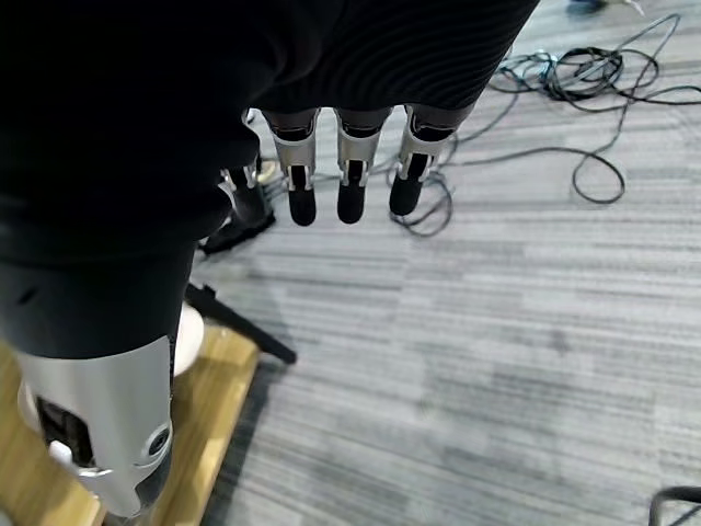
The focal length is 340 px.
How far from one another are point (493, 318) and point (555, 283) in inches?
5.12

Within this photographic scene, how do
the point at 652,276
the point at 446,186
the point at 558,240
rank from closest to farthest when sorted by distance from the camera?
the point at 652,276
the point at 558,240
the point at 446,186

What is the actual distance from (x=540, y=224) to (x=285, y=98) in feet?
2.49

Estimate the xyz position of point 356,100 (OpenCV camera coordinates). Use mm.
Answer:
(6, -46, 89)

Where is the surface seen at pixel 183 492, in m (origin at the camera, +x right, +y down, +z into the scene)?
(-0.250, 0.353, 0.575)

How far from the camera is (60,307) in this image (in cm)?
6.1

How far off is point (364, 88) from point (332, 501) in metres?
0.68

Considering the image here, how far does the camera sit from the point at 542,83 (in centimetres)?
88.6

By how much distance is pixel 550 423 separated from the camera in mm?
549

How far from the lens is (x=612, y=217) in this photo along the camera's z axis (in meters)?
0.67

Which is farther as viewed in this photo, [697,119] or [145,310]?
[697,119]

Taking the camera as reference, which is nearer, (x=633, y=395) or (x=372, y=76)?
(x=372, y=76)

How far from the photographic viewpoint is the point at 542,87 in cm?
88.1

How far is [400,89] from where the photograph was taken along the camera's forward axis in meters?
0.09

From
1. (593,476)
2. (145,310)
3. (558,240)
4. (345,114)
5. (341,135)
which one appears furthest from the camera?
(558,240)

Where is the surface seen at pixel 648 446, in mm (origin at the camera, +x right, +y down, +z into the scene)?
(452, 240, 493)

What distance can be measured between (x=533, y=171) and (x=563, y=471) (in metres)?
0.60

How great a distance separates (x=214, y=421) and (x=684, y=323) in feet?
2.63

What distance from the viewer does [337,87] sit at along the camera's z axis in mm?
85

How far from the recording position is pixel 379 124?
0.430 feet

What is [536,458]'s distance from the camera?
0.54m

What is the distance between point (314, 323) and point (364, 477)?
1.043 ft

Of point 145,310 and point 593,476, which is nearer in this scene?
point 145,310
